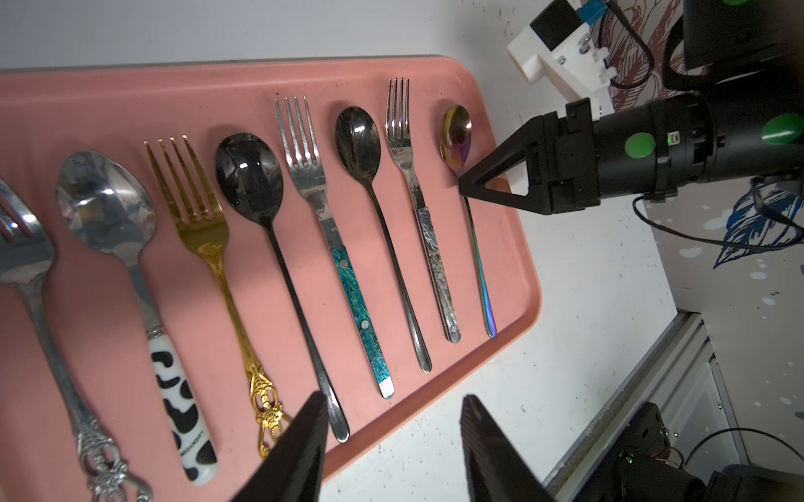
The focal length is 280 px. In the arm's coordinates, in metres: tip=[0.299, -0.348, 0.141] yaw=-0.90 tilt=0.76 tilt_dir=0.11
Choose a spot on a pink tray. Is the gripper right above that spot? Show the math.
Pink tray: at (130, 99)
Spot straight below the gripper: (319, 344)
Gap right in the picture ≈ -0.121 m
Gap up in the picture ≈ 0.146 m
Picture right, in the arm's axes = (cos(yaw), sin(yaw)) = (cos(-0.90), sin(-0.90)) = (0.622, -0.783)
Picture up, in the arm's axes = (-sin(yaw), cos(yaw)) = (0.783, 0.622)
Move = gap right × picture right + gap up × picture up = -0.121 × (0.622, -0.783) + 0.146 × (0.783, 0.622) = (0.039, 0.186) m
New position = tip + move = (0.299, -0.348) + (0.039, 0.186) = (0.338, -0.162) m
Distance to move = √(0.039² + 0.186²) = 0.190 m
Lined up (within 0.02 m)? 0.190 ≥ 0.02, so no
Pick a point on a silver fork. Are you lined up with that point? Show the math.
Silver fork: at (403, 130)
Spot straight below the gripper: (319, 344)
Gap right in the picture ≈ 0.067 m
Gap up in the picture ≈ 0.173 m
Picture right, in the arm's axes = (cos(yaw), sin(yaw)) = (cos(-0.90), sin(-0.90)) = (0.622, -0.783)
Picture up, in the arm's axes = (-sin(yaw), cos(yaw)) = (0.783, 0.622)
Move = gap right × picture right + gap up × picture up = 0.067 × (0.622, -0.783) + 0.173 × (0.783, 0.622) = (0.177, 0.055) m
New position = tip + move = (0.299, -0.348) + (0.177, 0.055) = (0.476, -0.293) m
Distance to move = √(0.177² + 0.055²) = 0.185 m
Lined up (within 0.02 m)? 0.185 ≥ 0.02, so no
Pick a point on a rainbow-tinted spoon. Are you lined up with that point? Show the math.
Rainbow-tinted spoon: at (455, 130)
Spot straight below the gripper: (319, 344)
Gap right in the picture ≈ 0.116 m
Gap up in the picture ≈ 0.178 m
Picture right, in the arm's axes = (cos(yaw), sin(yaw)) = (cos(-0.90), sin(-0.90)) = (0.622, -0.783)
Picture up, in the arm's axes = (-sin(yaw), cos(yaw)) = (0.783, 0.622)
Move = gap right × picture right + gap up × picture up = 0.116 × (0.622, -0.783) + 0.178 × (0.783, 0.622) = (0.212, 0.020) m
New position = tip + move = (0.299, -0.348) + (0.212, 0.020) = (0.511, -0.328) m
Distance to move = √(0.212² + 0.020²) = 0.213 m
Lined up (within 0.02 m)? 0.213 ≥ 0.02, so no
